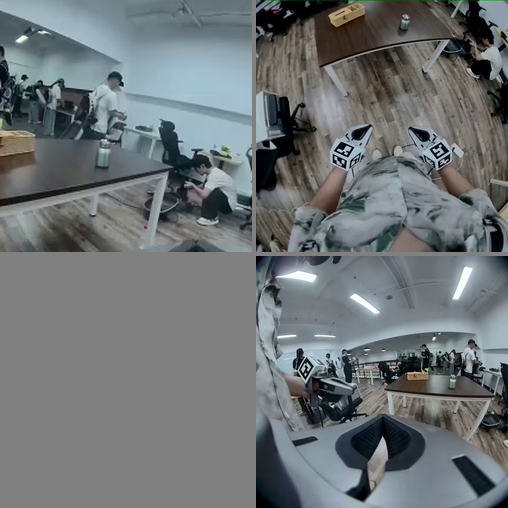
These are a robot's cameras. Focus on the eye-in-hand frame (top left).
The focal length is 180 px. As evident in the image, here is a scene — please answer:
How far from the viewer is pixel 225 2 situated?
8.297 ft

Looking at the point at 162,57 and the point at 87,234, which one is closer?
the point at 87,234

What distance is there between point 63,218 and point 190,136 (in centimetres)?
256.5

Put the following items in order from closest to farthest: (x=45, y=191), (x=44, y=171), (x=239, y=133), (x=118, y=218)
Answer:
(x=45, y=191) → (x=44, y=171) → (x=118, y=218) → (x=239, y=133)

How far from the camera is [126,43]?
440.8 cm

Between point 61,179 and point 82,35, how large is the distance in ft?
11.852

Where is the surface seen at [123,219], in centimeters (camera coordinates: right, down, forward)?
(-7.8, 97.5, 180.4)

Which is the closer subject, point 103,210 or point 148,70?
point 103,210

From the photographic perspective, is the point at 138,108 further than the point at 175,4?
Yes

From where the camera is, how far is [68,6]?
3288 millimetres

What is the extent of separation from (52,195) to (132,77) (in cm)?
397.2

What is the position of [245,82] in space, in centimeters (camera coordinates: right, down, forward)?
(198.1, -82.7, 261.1)

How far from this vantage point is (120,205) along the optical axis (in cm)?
212.4

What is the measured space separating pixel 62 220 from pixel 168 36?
3885 mm

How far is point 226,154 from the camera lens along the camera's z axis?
2.411 m

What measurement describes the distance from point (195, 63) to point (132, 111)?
1.807m

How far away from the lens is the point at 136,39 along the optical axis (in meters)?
4.422

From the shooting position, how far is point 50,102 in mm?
5235

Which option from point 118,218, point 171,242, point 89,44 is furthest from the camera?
point 89,44

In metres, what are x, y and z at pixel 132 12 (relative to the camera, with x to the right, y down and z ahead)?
(0.005, -2.649, 4.040)

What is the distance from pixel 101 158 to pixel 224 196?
163.0 cm

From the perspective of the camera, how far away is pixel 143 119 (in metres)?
4.125

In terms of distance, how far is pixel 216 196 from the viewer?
180.5cm
